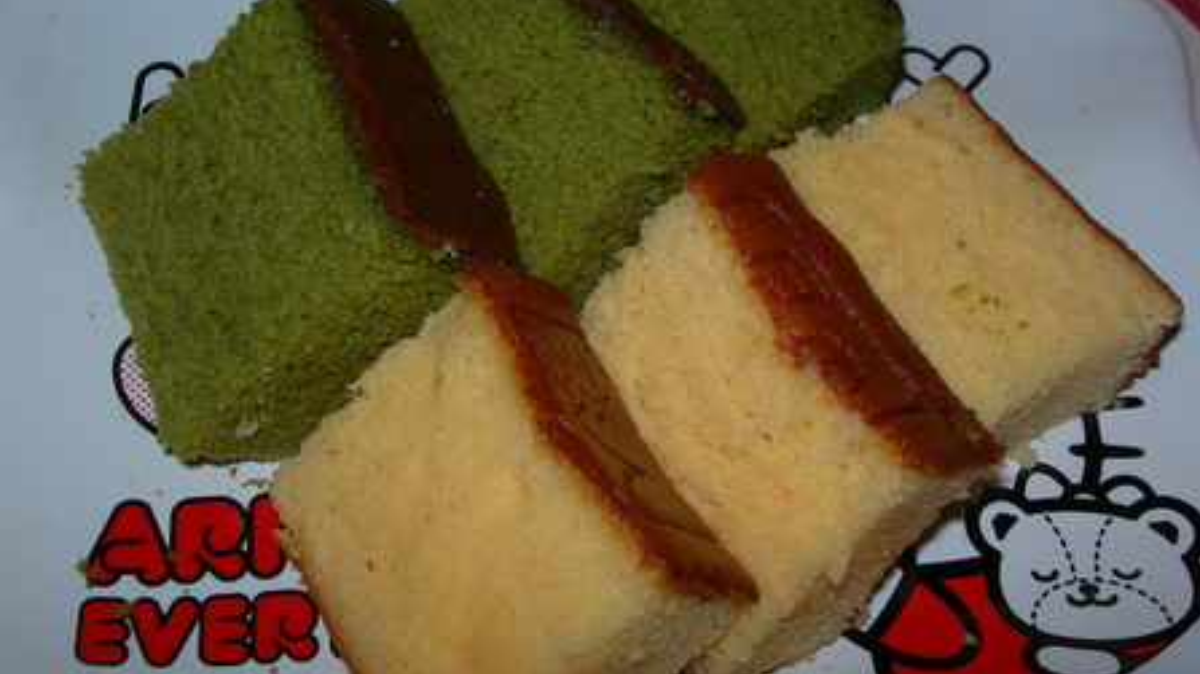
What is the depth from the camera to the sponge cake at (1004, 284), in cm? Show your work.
Edge pixels: (857, 126), (1113, 400)
Actual size across the line of sight ≈ 6.6 cm
Size in the image = √((1113 − 857)² + (400 − 126)²) = 375 px
Focal length ≈ 1470 px
Distance = focal length × actual size ÷ size in the image = 1470 × 6.6 ÷ 375 = 25.9 cm
